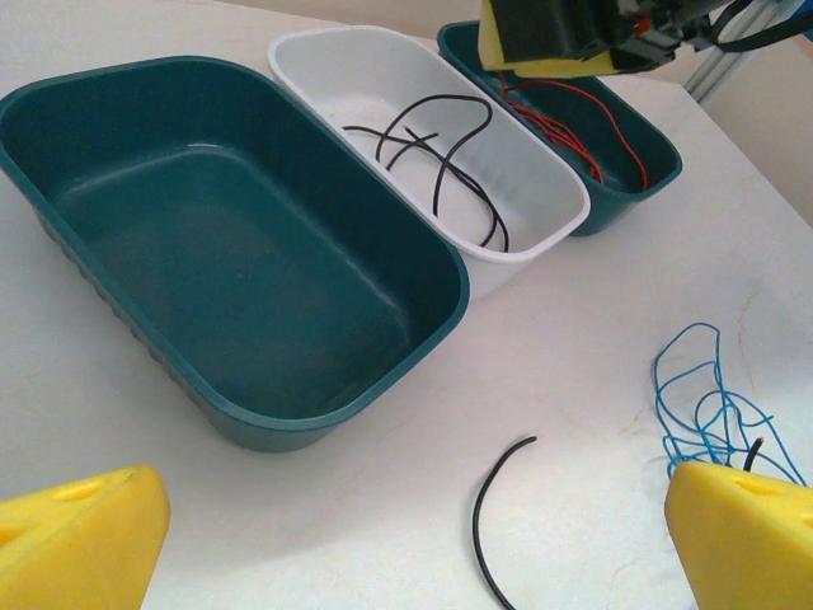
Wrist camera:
Laterally, the larger dark teal plastic tub @ (269, 270) lies away from the gripper tips by 3.6 in left.
Along the gripper's pointing direction, the white tray @ (357, 75) lies ahead of the fingertips by 16.1 in.
The lateral move that lines the hand up with the smaller dark teal plastic tub @ (614, 197) is 6.3 in right.
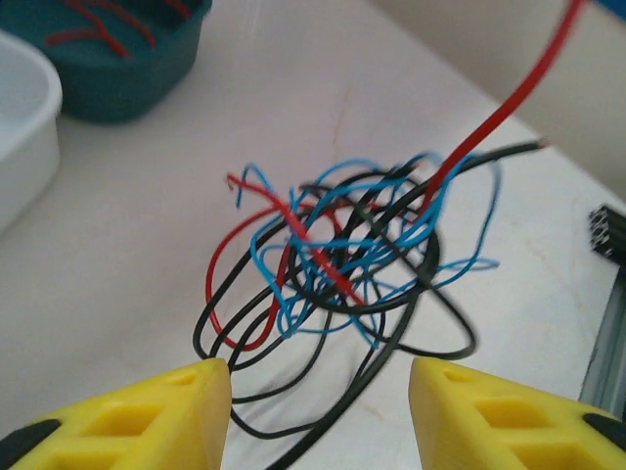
Laterally, the teal bin @ (115, 75) lies away from the gripper tips by 5.1 in left.
Along the gripper's pointing direction, the white tub @ (29, 78) lies ahead of the fingertips by 6.8 in.
The lateral move that lines the hand up with the white tub @ (29, 78) is 6.7 in left.
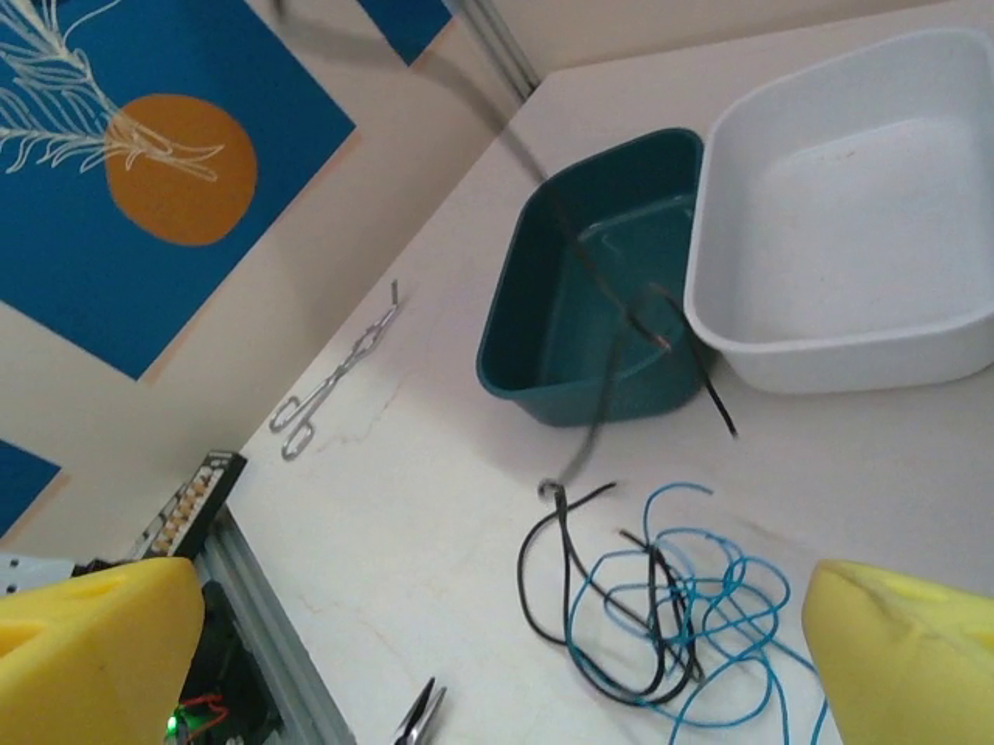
Laterally, the white rectangular plastic tub @ (841, 272) lies away from the gripper tips by 8.5 in right.
Along the gripper's pointing direction, the white rectangular plastic tub @ (841, 272) lies ahead of the fingertips by 12.0 in.
